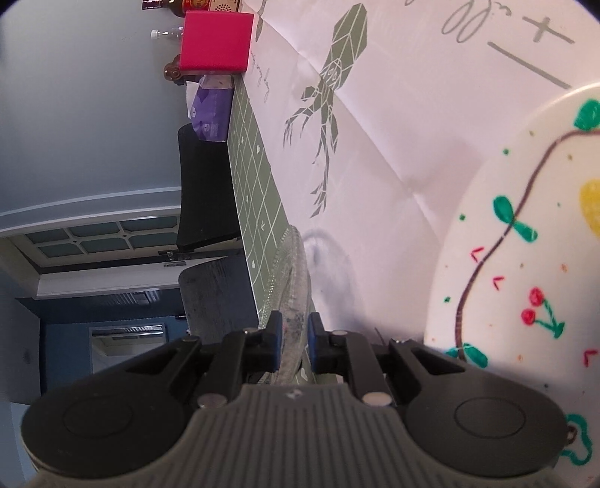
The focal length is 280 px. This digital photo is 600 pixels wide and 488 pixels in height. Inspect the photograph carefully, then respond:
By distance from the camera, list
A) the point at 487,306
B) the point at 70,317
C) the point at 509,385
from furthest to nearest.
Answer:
the point at 70,317 → the point at 487,306 → the point at 509,385

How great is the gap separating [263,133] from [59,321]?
8.641 feet

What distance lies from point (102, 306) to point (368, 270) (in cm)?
224.6

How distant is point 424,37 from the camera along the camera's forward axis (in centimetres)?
8.6

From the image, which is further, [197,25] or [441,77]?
[197,25]

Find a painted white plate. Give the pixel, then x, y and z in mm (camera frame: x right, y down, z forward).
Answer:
(525, 244), at (68, -2, 62)

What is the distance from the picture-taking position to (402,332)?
0.424 feet

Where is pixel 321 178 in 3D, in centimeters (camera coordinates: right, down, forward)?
(1.9, -5.3, 19.8)

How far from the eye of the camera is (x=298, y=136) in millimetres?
229

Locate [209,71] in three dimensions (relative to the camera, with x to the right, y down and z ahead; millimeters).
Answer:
(-150, -319, 402)

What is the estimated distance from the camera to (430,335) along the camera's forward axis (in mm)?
96

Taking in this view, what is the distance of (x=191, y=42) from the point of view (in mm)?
345

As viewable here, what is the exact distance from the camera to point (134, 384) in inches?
2.20

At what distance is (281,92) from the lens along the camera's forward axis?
10.13 inches

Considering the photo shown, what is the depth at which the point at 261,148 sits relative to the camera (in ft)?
1.140

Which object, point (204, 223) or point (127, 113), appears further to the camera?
point (127, 113)

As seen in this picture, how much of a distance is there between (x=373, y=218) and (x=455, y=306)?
2.78 inches

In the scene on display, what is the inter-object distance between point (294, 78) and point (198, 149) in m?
0.523
